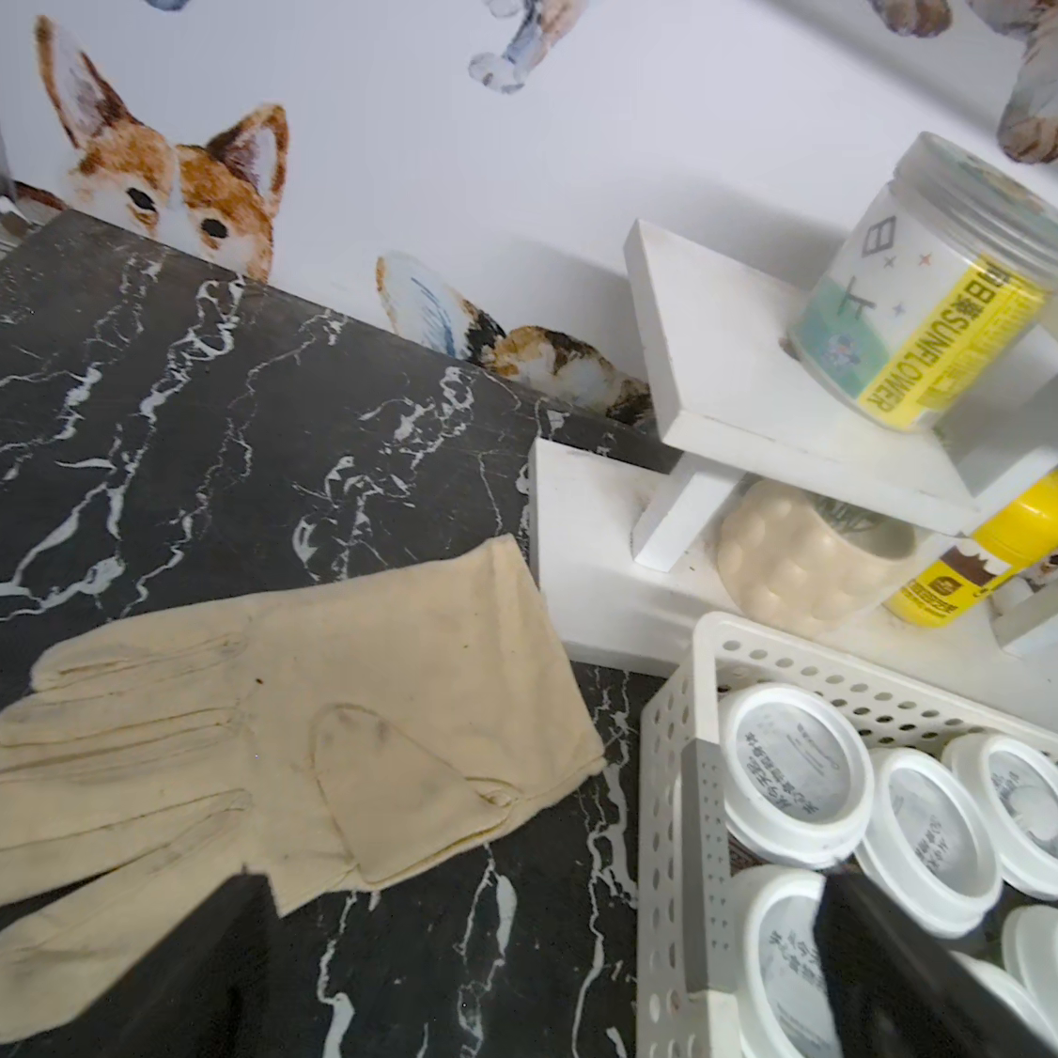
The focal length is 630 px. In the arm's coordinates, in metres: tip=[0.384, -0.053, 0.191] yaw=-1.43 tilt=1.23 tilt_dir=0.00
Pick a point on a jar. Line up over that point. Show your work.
Jar: pixel (929, 292)
Going straight down, the gripper lands at: (368, 1044)
Gap right in the image ≈ 0.144 m
Gap up in the image ≈ 0.210 m
Image right, in the arm's axes = (cos(yaw), sin(yaw)) = (cos(-1.43), sin(-1.43)) = (0.140, -0.990)
Image up, in the arm's axes = (-sin(yaw), cos(yaw)) = (0.990, 0.140)
Move = gap right · image right + gap up · image up = 0.144 · (0.140, -0.990) + 0.210 · (0.990, 0.140) = (0.228, -0.113) m
New position = tip + move = (0.384, -0.053) + (0.228, -0.113) = (0.612, -0.166) m
Length of the move = √(0.228² + (-0.113)²) = 0.254 m
Already lined up (within 0.02 m)? 0.254 ≥ 0.02, so no
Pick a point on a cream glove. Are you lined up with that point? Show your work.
Cream glove: pixel (295, 743)
Going straight down, the gripper lands at: (368, 1044)
Gap right in the image ≈ -0.048 m
Gap up in the image ≈ 0.090 m
Image right, in the arm's axes = (cos(yaw), sin(yaw)) = (cos(-1.43), sin(-1.43)) = (0.140, -0.990)
Image up, in the arm's axes = (-sin(yaw), cos(yaw)) = (0.990, 0.140)
Move = gap right · image right + gap up · image up = -0.048 · (0.140, -0.990) + 0.090 · (0.990, 0.140) = (0.082, 0.060) m
New position = tip + move = (0.384, -0.053) + (0.082, 0.060) = (0.466, 0.007) m
Length of the move = √(0.082² + 0.060²) = 0.102 m
Lined up (within 0.02 m)? 0.102 ≥ 0.02, so no
